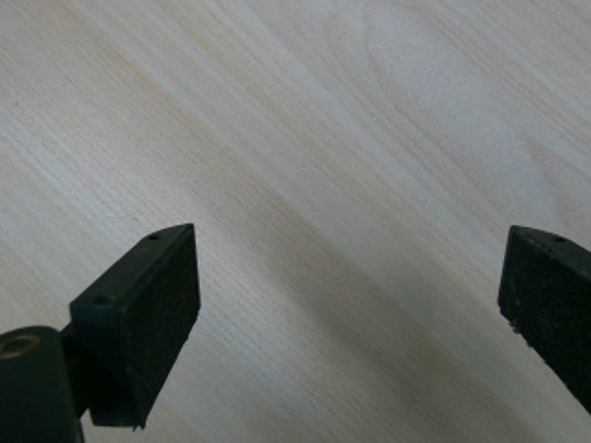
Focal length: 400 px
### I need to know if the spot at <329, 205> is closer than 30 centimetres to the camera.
yes

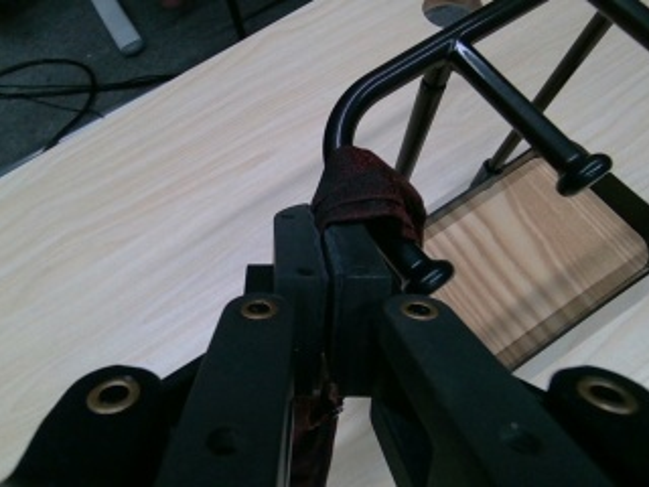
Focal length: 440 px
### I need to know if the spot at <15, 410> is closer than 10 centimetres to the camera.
no

